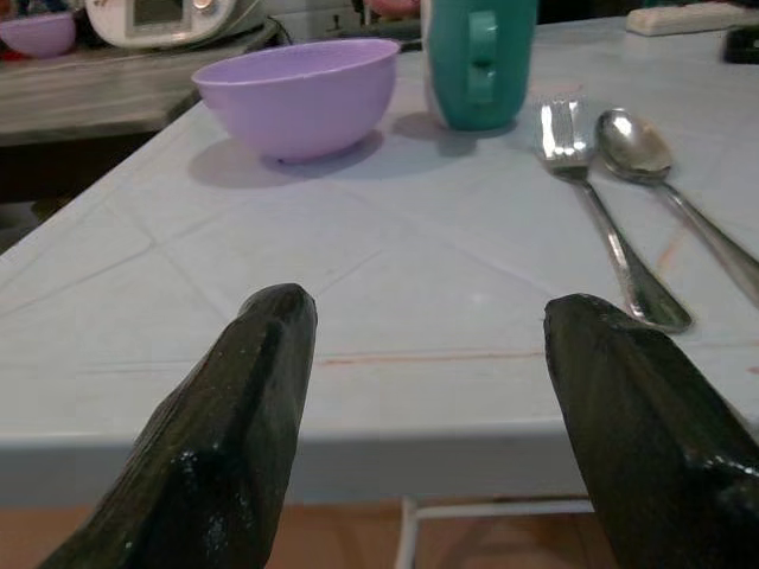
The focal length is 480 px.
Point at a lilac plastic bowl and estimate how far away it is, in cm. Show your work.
Position in the image: (304, 101)
Opposite edges: (217, 116), (393, 88)
Apparent size = √((393 − 217)² + (116 − 88)²) = 178 px
Real size ≈ 11.9 cm
Depth = focal length × real size / apparent size = 480 × 11.9 / 178 = 32.1 cm
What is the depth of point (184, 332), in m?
0.201
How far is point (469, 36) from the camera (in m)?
0.309
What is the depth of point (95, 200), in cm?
33.2
